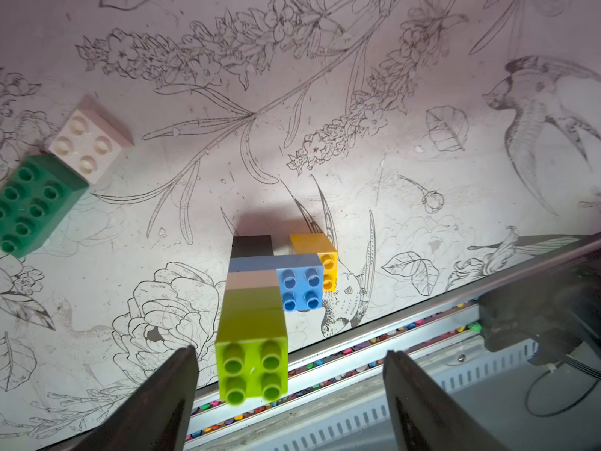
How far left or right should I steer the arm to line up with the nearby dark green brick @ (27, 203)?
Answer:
7.0 inches left
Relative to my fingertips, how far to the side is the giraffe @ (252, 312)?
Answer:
0.8 inches left
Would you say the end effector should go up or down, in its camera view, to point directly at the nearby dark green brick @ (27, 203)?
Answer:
Up
